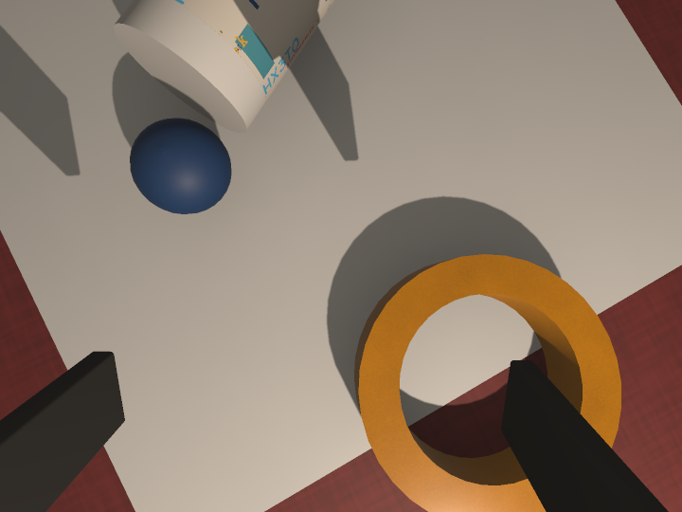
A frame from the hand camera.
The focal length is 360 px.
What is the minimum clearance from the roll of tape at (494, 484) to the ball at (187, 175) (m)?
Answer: 0.084 metres
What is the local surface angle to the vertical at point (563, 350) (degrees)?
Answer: 0 degrees
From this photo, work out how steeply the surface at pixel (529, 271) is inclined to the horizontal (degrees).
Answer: 0 degrees
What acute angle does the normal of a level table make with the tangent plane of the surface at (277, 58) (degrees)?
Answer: 12 degrees
